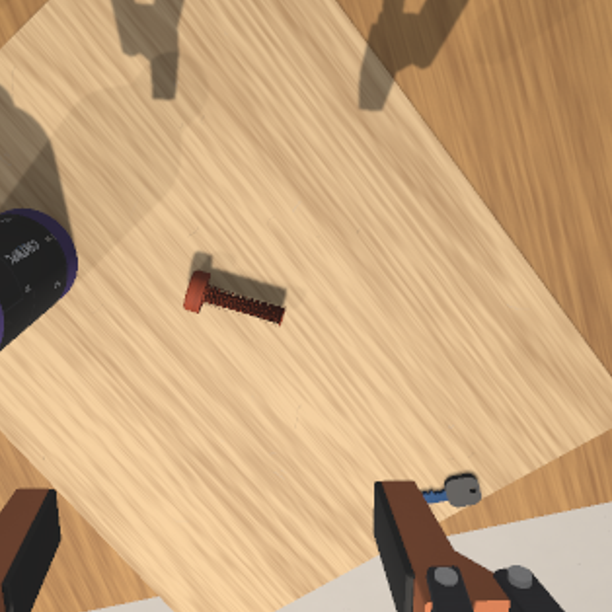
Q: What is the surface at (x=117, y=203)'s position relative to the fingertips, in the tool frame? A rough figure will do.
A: 62mm to the left, then 52mm up, then 185mm forward
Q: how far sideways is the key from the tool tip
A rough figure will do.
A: 132mm to the right
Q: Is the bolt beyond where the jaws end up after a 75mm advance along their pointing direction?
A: yes
